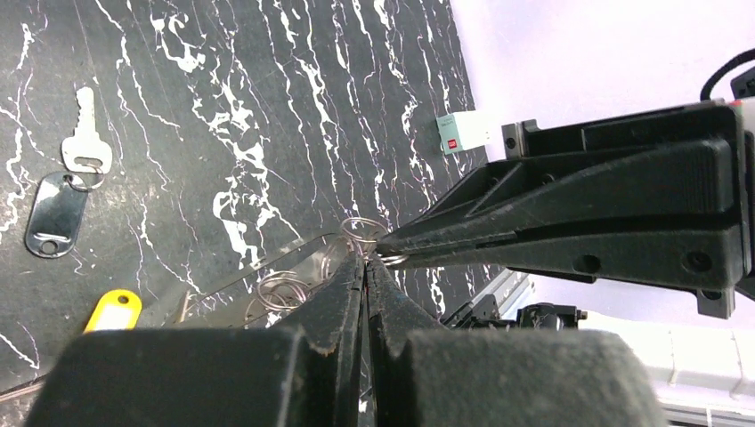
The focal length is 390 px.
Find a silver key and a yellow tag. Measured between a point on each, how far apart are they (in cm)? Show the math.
Silver key: at (87, 153), depth ≈ 22.5 cm
Yellow tag: at (118, 306), depth ≈ 22.1 cm
Gap across the image ≈ 9.2 cm
Depth gap = 22.5 - 22.1 = 0.4 cm
Total distance = √(gap across the image² + depth gap²) = √(9.2² + 0.4²) = 9.2 cm
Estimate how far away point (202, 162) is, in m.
0.281
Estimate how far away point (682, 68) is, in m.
0.544
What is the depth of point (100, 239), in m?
0.225
